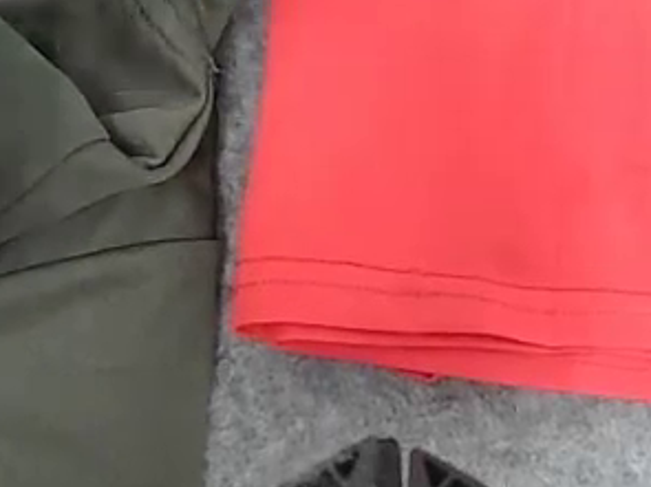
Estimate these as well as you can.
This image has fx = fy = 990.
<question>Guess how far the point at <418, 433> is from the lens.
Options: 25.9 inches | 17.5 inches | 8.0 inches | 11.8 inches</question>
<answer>11.8 inches</answer>
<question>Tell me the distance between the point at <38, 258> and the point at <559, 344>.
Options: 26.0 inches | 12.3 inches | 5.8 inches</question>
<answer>5.8 inches</answer>
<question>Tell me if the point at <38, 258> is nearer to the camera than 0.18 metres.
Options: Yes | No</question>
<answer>No</answer>
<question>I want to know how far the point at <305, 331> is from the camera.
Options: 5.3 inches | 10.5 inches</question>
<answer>10.5 inches</answer>
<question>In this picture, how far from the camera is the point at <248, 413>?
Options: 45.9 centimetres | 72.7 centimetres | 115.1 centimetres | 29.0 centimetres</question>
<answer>29.0 centimetres</answer>
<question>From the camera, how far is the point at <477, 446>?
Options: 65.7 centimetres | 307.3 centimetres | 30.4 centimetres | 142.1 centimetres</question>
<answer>30.4 centimetres</answer>
